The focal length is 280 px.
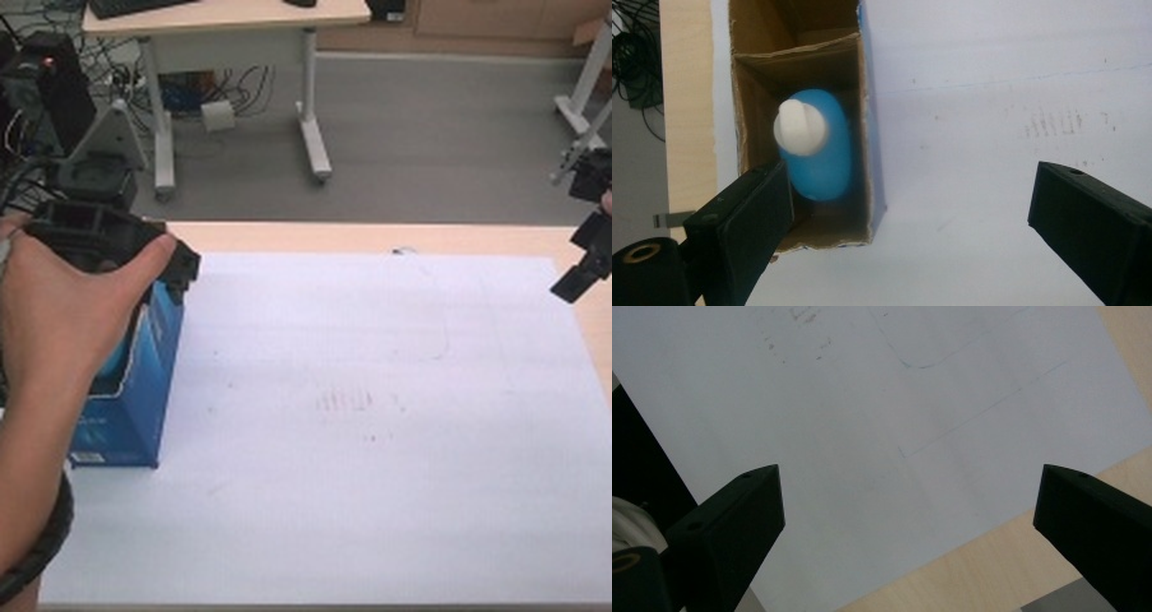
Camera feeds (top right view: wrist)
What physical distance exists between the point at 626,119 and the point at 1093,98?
1.563 metres

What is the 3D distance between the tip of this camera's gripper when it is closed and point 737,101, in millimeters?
151

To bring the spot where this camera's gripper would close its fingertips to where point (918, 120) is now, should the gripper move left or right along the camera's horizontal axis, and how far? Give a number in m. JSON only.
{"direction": "right", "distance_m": 0.040}

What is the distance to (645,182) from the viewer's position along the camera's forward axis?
112.0cm

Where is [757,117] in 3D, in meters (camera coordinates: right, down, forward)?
(-0.102, -0.029, 0.227)

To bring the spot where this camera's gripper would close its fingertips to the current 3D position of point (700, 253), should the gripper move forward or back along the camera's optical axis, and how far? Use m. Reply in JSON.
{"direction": "back", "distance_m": 0.054}

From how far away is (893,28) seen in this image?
39.2cm

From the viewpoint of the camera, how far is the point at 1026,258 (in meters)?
0.354

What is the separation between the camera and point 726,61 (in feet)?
1.301

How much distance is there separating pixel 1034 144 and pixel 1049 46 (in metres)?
0.141

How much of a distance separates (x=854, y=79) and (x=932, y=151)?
143 millimetres

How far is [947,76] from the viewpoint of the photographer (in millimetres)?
382

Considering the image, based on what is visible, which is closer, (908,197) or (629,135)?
(908,197)

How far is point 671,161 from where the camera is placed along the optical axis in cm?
39.7

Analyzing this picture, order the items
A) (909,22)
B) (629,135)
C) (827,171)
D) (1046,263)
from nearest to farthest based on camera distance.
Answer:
(827,171) < (1046,263) < (909,22) < (629,135)

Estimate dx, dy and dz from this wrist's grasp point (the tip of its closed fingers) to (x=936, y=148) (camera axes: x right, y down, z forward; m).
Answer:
(0.063, -0.014, 0.260)

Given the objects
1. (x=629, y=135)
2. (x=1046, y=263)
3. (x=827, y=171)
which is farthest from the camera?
(x=629, y=135)

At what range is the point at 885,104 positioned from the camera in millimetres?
381

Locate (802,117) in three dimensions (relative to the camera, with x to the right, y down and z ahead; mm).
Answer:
(-48, -21, 166)

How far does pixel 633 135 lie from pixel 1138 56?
158.3cm

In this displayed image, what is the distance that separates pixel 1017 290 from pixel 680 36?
59.3 centimetres

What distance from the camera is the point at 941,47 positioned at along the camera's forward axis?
0.387m

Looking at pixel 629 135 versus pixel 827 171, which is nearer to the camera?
pixel 827 171

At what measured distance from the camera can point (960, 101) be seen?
1.241 ft

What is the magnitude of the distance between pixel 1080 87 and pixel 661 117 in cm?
140.8

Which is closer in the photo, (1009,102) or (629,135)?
(1009,102)

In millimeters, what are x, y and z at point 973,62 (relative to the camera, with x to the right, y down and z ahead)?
(126, -125, 383)
